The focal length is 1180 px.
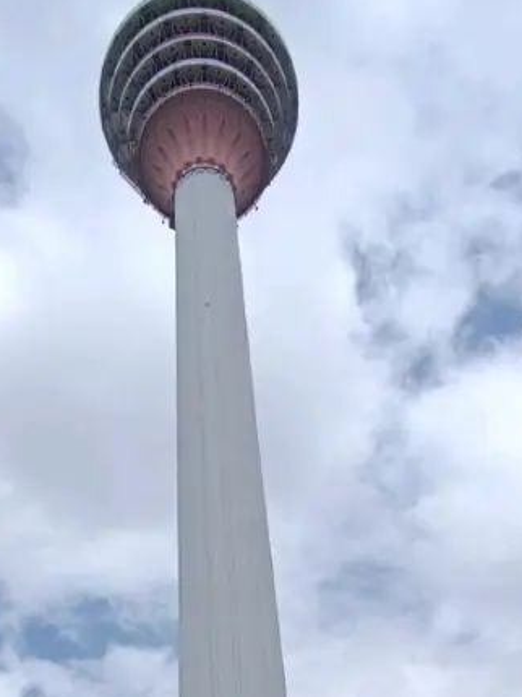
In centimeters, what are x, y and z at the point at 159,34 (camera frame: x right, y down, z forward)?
(-440, -1348, 5295)

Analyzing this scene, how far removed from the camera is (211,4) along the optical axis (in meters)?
53.4

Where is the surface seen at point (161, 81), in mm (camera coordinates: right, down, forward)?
(-4284, -11330, 52151)

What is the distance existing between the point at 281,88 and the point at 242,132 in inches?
177

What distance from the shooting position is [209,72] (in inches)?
2055

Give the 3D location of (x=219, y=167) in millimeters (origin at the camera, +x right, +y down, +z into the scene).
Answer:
(-1718, -7396, 49933)

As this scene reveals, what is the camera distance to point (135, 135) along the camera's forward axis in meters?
53.3

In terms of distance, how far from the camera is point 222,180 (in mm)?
49079

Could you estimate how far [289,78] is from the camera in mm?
56440

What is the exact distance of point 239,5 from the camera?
5408cm

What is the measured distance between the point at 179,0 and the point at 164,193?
8.55 meters

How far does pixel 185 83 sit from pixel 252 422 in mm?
17483

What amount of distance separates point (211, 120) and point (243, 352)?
42.0 ft

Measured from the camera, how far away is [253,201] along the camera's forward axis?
177 feet

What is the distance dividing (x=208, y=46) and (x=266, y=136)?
4.64 metres

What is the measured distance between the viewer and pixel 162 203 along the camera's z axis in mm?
52282

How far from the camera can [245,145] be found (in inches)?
2070
